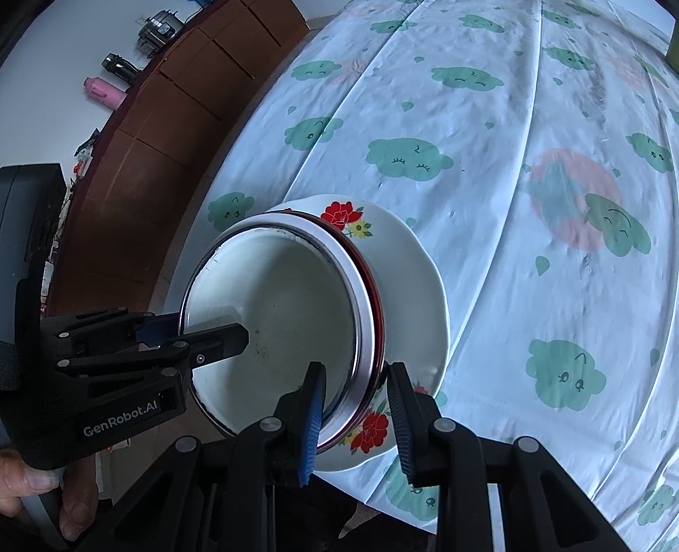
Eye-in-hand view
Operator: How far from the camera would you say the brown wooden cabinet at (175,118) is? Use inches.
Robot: 52.1 in
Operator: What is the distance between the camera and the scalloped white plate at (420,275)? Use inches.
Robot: 5.9 in
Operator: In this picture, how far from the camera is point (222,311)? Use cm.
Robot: 15.9 cm
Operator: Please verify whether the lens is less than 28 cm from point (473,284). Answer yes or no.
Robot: yes
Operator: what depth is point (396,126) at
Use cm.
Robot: 22.4 cm
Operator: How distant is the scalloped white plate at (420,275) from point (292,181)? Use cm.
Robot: 16.2 cm
